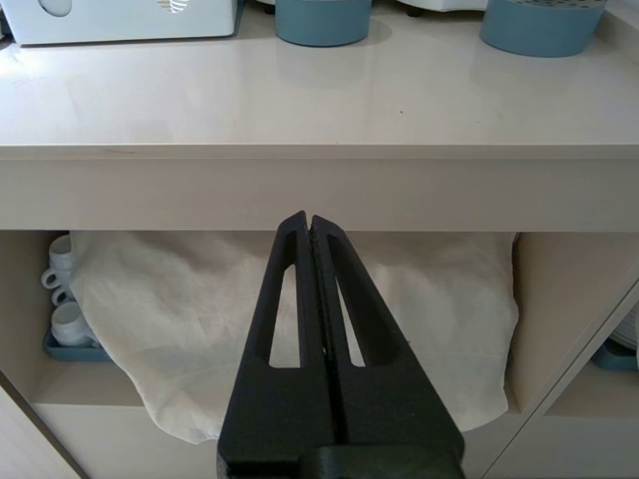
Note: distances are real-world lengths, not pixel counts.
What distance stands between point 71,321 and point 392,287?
526 millimetres

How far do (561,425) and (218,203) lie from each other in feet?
2.216

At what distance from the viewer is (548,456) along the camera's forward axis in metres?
0.845

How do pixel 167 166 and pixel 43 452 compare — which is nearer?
pixel 167 166

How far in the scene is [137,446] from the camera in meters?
0.807

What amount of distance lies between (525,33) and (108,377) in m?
0.769

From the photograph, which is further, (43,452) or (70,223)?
(43,452)

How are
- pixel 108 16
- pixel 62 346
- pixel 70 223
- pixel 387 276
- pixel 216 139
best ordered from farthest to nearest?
pixel 62 346
pixel 387 276
pixel 108 16
pixel 70 223
pixel 216 139

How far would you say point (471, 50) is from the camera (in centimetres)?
55.0

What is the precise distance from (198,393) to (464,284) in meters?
0.448

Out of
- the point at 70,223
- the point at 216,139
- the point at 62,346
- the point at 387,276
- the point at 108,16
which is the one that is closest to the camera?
the point at 216,139

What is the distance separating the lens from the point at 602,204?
45.0 cm

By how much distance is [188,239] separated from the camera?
2.336ft

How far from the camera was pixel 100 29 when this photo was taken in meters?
0.535

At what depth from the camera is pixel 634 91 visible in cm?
47.2

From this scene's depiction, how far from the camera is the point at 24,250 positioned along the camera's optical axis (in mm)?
687

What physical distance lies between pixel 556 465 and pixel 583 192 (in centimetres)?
66.3

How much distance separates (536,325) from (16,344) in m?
0.791

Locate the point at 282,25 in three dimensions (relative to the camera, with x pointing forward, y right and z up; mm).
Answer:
(553, -46, 259)

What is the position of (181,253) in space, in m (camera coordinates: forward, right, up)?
(0.700, -0.218, -0.022)

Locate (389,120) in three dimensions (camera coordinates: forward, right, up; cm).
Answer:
(41.8, 6.1, 10.6)

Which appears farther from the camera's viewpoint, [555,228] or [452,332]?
[452,332]

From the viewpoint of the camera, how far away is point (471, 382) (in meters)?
0.733
